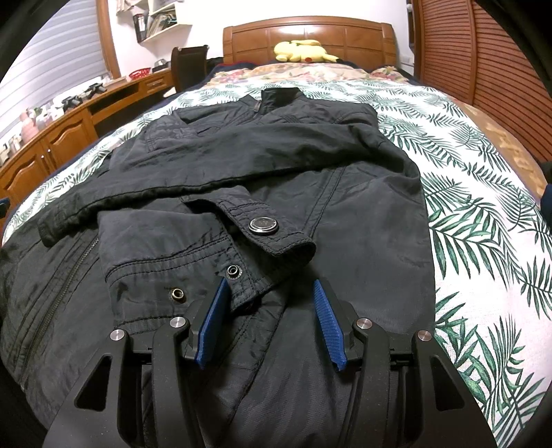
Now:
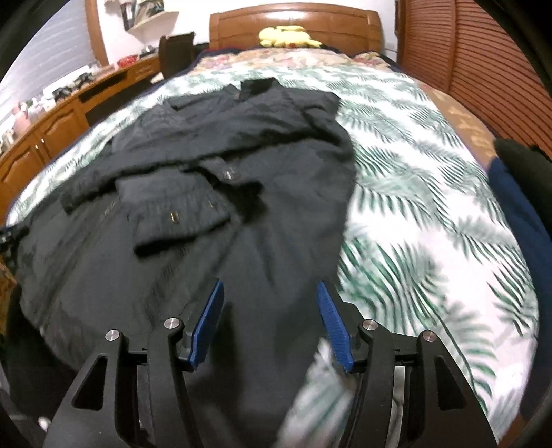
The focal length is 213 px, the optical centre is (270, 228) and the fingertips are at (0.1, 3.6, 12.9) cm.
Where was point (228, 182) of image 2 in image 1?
[258, 239]
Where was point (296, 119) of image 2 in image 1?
[341, 133]
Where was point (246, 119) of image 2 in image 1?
[274, 132]
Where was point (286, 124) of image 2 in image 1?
[329, 139]
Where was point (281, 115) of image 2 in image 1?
[319, 128]
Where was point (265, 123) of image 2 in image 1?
[300, 136]
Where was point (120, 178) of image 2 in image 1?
[104, 209]
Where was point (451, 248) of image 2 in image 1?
[526, 305]
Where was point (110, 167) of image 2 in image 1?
[95, 192]
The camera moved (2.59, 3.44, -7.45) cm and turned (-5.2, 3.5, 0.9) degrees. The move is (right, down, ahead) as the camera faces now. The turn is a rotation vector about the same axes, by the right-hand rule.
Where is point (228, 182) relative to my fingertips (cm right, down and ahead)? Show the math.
Match in image 1: (258, 239)
Lens distortion: small
Without the rotation = (258, 239) rotated by (5.2, -3.5, -0.9) degrees = (245, 220)
Parallax in y = 220 - 182 = 38 px
Pixels from centre = 220 - 228 = -8 px
Depth = (focal length * move down - pixels from centre * move ahead) / parallax = (213 * 3.44 - (-8) * (-7.45)) / 38 = (732.72 - 59.6) / 38 = 673.12 / 38 = 17.7 cm
Right of the camera ≈ -3.6 cm
Down from the camera ≈ -4.0 cm
From the fingertips = (right, down, depth) - fingertips = (-3.6, -4.0, 17.7) - (0.1, 3.6, 12.9) = (-3.7, -7.6, 4.8) cm
Is that point where the fingertips would close? no
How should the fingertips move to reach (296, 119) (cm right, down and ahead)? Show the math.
Match in image 1: (341, 133)
Lens distortion: too large to triangulate
Depth ≈ 26.5 cm
Right of the camera ≈ 3.7 cm
Down from the camera ≈ -15.1 cm
From the fingertips = (right, down, depth) - fingertips = (3.7, -15.1, 26.5) - (0.1, 3.6, 12.9) = (3.6, -18.7, 13.6) cm
Is that point where the fingertips would close? no
